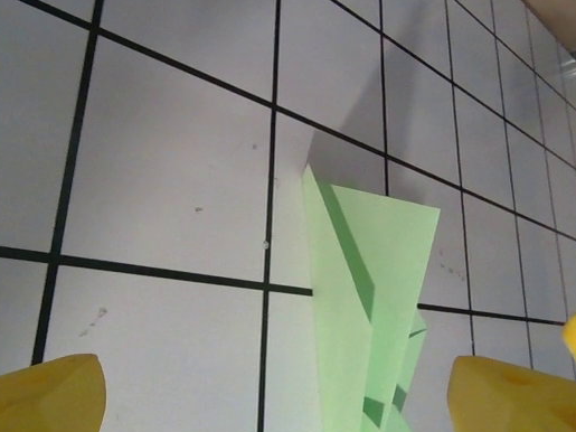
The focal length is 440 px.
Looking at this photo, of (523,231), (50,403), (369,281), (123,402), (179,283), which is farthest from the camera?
(523,231)

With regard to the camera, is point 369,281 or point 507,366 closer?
point 507,366

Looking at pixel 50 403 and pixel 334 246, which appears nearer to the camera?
pixel 50 403

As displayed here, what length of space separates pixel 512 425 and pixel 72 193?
15.9 centimetres

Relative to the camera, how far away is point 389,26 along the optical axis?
0.346m

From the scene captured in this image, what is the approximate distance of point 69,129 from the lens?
0.562 feet

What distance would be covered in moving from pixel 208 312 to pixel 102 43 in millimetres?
127

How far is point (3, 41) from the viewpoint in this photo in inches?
6.34

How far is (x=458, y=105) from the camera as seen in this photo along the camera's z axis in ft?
1.302

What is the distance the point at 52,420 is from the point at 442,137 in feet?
1.161

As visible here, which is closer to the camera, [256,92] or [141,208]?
[141,208]

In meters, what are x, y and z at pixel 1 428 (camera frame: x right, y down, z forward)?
(-0.041, 0.031, 0.062)

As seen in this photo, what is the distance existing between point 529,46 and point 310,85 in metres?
0.426

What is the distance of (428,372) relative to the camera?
297 millimetres

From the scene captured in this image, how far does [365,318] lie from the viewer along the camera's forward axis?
0.201 m

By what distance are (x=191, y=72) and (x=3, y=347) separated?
14.4 cm

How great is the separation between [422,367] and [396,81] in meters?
0.206

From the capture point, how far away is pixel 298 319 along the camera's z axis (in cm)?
23.1

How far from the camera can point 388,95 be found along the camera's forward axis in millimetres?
327

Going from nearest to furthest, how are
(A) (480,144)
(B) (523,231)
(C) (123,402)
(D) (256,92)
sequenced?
(C) (123,402) < (D) (256,92) < (A) (480,144) < (B) (523,231)

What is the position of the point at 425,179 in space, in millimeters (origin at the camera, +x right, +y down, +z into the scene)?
(104, -27, 339)

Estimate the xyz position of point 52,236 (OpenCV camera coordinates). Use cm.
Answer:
(-8.8, 0.8, 16.0)

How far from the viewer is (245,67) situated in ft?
0.785
